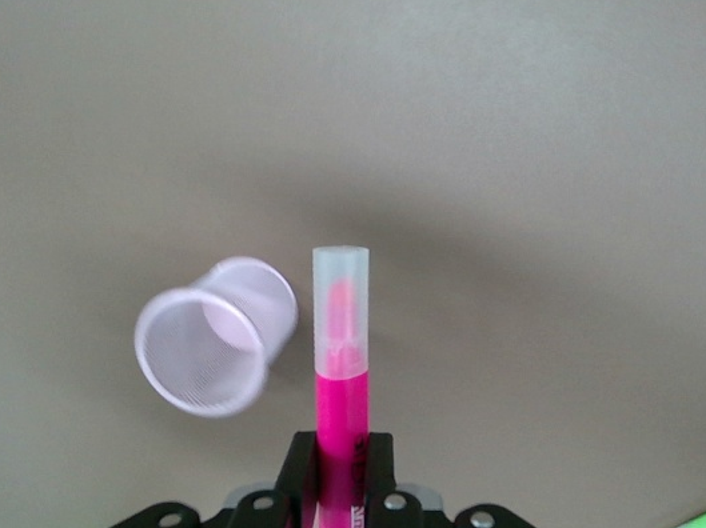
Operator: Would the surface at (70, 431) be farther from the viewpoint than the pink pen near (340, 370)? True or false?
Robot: True
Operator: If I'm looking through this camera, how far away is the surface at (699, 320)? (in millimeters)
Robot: 382 mm
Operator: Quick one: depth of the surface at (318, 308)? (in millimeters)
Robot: 145 mm
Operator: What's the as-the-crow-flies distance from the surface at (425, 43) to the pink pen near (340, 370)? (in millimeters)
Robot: 289 mm
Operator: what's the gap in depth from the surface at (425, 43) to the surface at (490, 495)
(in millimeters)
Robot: 95 mm
